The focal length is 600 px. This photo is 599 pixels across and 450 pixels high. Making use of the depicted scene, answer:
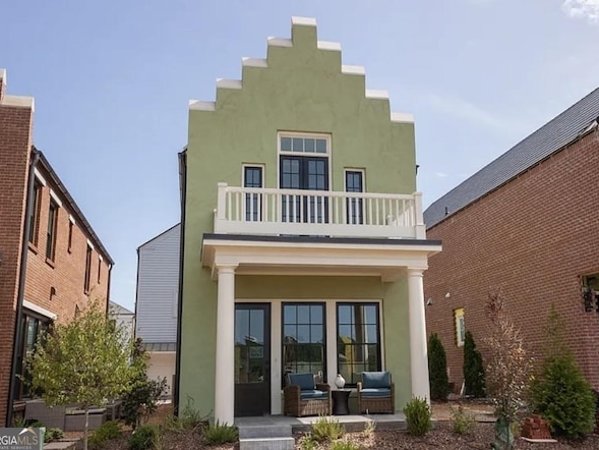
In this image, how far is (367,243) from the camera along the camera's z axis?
39.5ft

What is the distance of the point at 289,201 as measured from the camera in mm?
13929

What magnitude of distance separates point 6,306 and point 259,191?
5660 mm

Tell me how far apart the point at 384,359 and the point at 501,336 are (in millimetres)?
3862

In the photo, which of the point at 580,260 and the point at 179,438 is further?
the point at 580,260

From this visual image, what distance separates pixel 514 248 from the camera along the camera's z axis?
1598cm

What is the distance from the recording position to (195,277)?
13.5m

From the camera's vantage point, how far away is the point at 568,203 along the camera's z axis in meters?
13.7

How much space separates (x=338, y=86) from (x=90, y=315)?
7.98 metres

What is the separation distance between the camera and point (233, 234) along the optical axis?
38.3ft

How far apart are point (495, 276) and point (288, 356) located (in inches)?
274

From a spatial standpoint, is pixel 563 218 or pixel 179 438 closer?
pixel 179 438

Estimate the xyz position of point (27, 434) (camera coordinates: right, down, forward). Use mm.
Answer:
(-3023, 2327, 6641)

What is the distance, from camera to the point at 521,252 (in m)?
15.6

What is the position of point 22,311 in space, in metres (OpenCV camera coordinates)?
(-6.04, 1.87, 13.02)

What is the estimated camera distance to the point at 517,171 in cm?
1705

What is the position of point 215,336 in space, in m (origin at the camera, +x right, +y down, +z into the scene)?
(-1.87, 2.47, 13.25)

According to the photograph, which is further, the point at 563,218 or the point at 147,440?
the point at 563,218

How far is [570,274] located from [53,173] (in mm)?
12591

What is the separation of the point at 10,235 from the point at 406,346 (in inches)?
354

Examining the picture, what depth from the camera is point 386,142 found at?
48.4 ft
